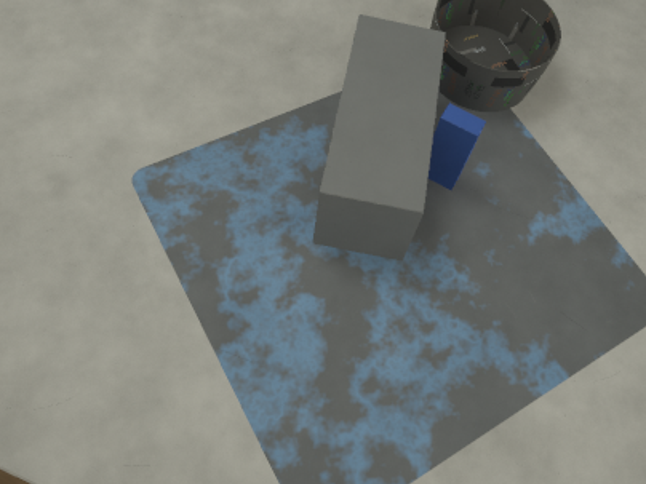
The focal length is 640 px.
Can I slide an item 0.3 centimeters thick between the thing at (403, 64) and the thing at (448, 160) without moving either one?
yes
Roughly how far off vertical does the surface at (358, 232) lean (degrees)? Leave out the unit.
0
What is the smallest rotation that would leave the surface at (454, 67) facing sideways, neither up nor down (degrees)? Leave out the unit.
3
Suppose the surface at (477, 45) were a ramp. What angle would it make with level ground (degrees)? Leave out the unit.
0
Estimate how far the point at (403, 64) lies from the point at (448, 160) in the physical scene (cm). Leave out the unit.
10.9
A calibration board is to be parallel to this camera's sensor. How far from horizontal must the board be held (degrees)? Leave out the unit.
26
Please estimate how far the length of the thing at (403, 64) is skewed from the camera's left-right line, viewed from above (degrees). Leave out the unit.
79
